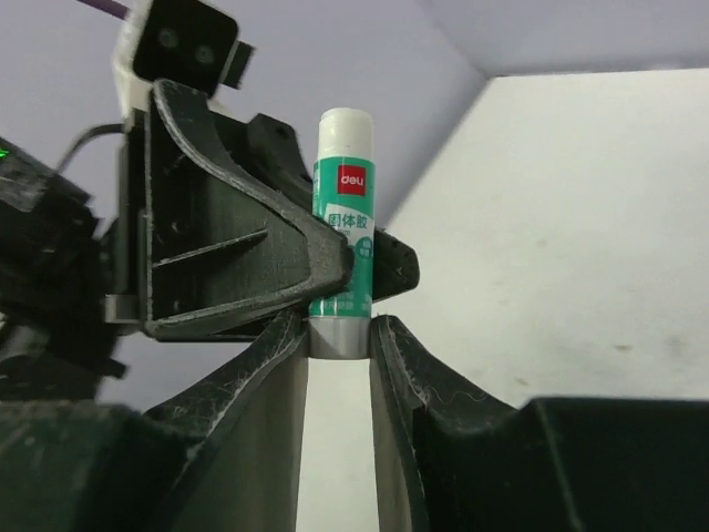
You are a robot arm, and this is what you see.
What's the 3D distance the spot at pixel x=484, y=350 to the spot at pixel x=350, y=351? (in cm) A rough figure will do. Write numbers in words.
Thirty-eight centimetres
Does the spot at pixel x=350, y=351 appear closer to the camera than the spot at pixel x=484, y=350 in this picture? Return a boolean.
True
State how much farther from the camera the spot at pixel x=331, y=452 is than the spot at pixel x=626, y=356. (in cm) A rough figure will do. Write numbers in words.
Nineteen centimetres
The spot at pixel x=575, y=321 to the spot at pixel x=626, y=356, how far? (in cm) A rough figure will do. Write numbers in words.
Six centimetres
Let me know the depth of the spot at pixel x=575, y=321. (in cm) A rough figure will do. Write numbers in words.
Forty-three centimetres
